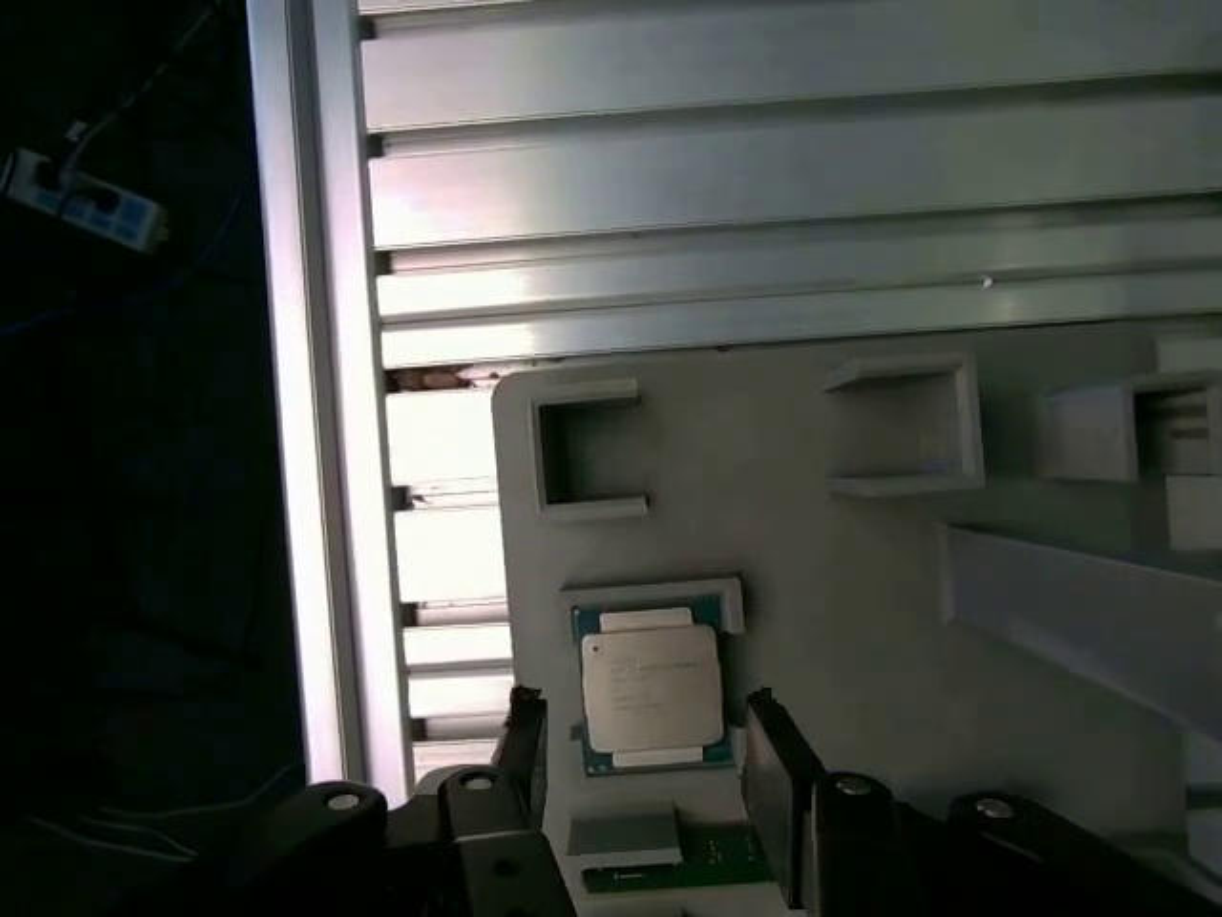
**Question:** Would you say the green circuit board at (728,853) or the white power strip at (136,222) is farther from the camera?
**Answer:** the white power strip

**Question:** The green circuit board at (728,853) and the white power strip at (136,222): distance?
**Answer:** 47.7 in

